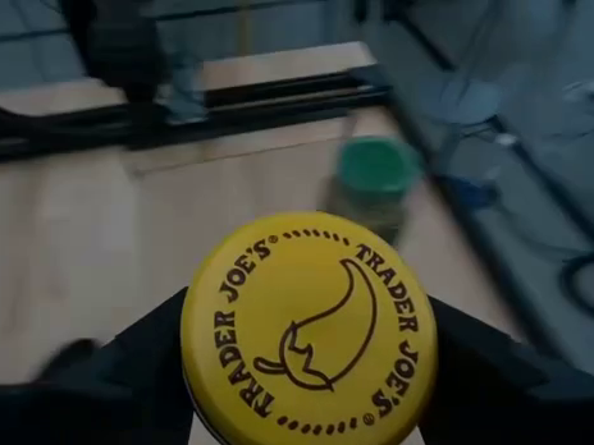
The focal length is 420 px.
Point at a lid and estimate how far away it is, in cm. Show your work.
Location: (310, 327)
Edges: (182, 335), (435, 335)
Span in pixels = 435 - 182 = 253 px
Real span ≈ 4.8 cm
Distance = focal length · real span / span in pixels = 420 · 4.8 / 253 = 8.0 cm
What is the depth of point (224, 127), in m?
0.633
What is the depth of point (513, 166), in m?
1.601
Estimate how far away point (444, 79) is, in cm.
194.0
